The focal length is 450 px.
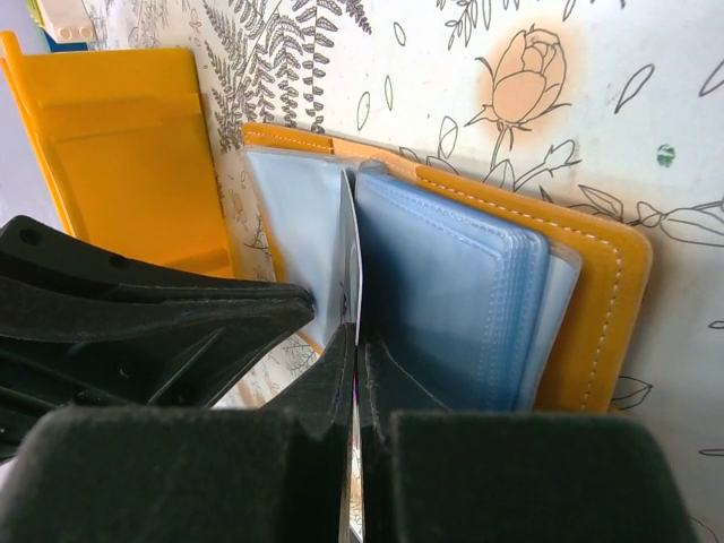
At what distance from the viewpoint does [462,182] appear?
0.10 meters

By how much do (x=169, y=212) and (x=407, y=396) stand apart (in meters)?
0.21

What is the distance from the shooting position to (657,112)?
0.07 meters

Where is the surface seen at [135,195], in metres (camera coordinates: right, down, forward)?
(-0.119, -0.042, 0.230)

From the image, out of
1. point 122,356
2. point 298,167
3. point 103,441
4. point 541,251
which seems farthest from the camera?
point 122,356

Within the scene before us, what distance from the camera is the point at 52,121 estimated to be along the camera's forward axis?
191mm

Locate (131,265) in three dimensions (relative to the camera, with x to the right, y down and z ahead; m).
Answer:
(-0.097, -0.005, 0.186)

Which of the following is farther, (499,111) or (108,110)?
(108,110)

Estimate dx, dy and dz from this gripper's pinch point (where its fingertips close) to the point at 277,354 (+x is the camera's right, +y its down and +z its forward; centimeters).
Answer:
(-5.0, 2.8, 12.2)

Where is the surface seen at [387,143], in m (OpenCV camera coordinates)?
(0.007, -0.039, 0.131)

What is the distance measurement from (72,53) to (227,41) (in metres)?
0.07

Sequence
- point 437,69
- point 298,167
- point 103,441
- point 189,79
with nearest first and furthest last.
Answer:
point 103,441 < point 437,69 < point 298,167 < point 189,79

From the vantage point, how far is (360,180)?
13.1 cm

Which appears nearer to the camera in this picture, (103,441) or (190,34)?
(103,441)

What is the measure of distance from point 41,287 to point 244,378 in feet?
0.68

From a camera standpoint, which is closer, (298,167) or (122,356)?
(298,167)

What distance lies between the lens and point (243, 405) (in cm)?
39.2

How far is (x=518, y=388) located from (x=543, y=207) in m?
0.04

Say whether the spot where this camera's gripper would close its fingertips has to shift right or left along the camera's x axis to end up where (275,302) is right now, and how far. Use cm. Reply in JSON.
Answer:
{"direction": "left", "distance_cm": 3.5}

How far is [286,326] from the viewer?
0.19 metres

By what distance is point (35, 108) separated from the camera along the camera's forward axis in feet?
0.61

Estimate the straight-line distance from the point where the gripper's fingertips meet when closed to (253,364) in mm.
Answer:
72

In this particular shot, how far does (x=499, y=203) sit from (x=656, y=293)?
35 mm

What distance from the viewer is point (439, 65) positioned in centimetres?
10.7

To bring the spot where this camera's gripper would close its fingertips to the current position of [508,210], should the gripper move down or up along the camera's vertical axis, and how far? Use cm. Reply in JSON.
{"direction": "up", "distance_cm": 3.4}

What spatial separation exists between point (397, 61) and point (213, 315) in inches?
4.59

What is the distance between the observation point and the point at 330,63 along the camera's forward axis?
140 mm
